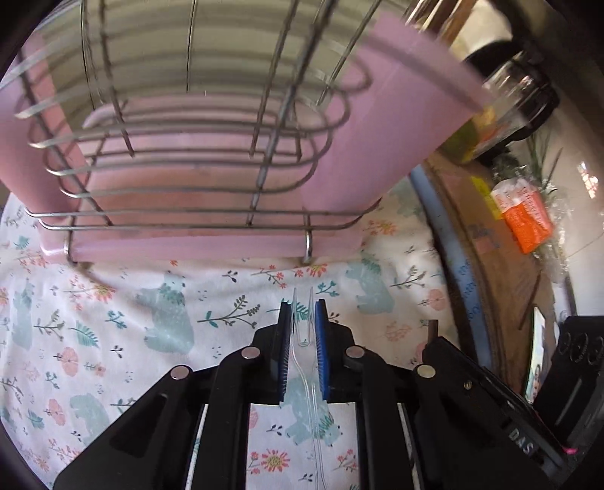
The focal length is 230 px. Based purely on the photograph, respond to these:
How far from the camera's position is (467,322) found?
241mm

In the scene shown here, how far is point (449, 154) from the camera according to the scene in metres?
0.292

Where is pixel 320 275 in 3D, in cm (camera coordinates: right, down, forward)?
(1.5, 2.1, 18.6)

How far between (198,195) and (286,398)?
151 mm

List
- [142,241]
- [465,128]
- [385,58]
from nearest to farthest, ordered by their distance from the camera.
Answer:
[385,58], [142,241], [465,128]

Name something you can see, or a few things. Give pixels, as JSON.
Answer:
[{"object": "clear plastic fork", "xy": [305, 351]}]

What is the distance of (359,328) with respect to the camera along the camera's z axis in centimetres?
17.6

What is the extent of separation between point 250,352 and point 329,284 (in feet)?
0.379

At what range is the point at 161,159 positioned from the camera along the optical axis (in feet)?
0.460

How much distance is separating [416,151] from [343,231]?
0.083 m

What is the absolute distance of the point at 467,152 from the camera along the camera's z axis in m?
0.288

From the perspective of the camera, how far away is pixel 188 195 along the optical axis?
0.459 ft

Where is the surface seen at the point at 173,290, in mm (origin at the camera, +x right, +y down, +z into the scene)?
(-90, 30, 143)

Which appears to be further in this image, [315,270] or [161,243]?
[315,270]

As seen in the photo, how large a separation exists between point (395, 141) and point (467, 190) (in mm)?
288

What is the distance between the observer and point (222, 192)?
0.147 m

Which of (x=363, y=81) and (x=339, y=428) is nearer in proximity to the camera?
(x=363, y=81)

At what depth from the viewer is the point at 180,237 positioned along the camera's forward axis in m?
0.131
